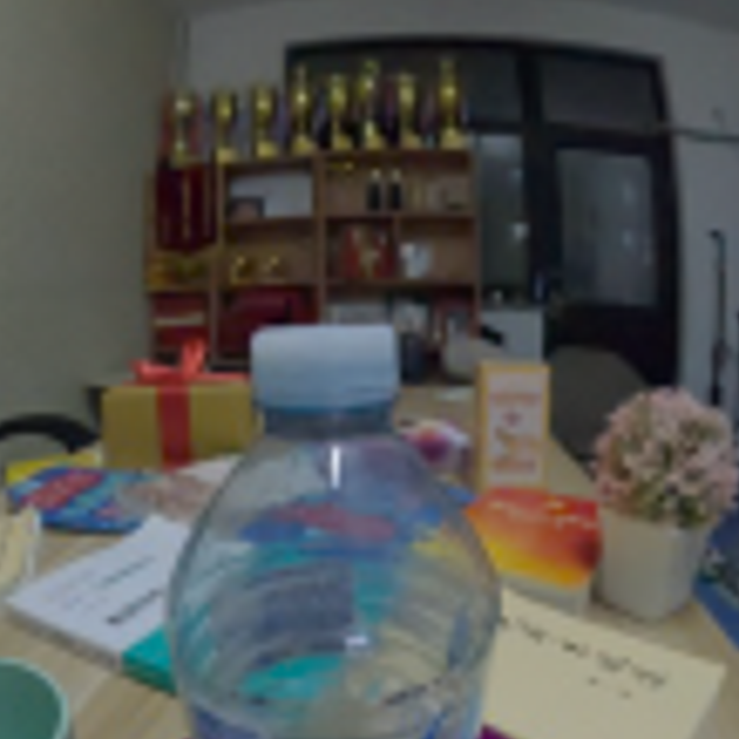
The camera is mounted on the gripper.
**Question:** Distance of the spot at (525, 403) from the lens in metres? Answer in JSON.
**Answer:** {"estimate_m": 0.70}

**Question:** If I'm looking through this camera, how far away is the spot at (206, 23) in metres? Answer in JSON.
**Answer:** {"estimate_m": 3.40}

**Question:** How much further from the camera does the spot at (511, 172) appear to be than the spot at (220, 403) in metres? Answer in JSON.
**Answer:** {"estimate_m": 2.56}

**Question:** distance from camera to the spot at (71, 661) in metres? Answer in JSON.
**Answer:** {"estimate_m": 0.33}

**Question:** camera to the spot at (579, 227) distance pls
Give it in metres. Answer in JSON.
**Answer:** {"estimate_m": 3.34}

